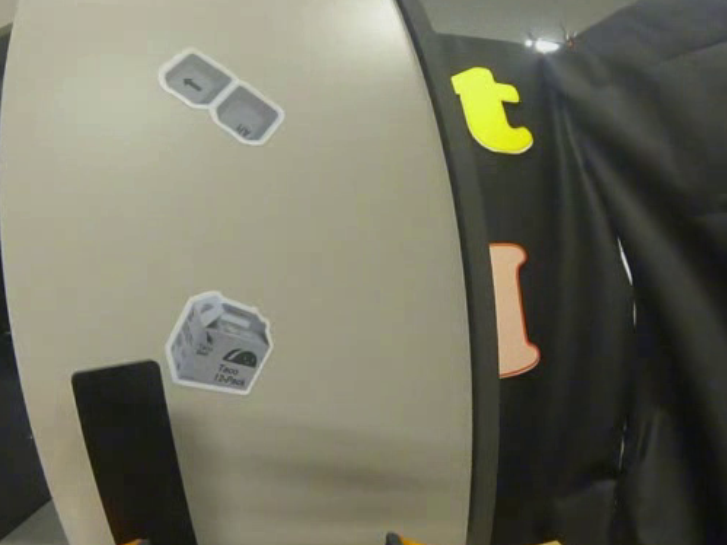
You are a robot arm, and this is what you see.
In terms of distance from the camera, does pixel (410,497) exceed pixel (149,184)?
yes
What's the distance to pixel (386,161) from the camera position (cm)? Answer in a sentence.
The distance between the lens and pixel (386,161) is 27.9 centimeters.
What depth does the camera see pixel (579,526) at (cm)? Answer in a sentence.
The camera is separated from pixel (579,526) by 87.5 centimeters.
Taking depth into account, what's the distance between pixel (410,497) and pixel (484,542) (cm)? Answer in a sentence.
The estimated distance from pixel (484,542) to pixel (410,497) is 9.4 centimeters.
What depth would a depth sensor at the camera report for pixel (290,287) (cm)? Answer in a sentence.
Relative to the camera, pixel (290,287) sits at a depth of 24.7 centimeters.
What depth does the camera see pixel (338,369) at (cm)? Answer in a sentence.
From the viewpoint of this photo, pixel (338,369) is 25.2 centimeters away.
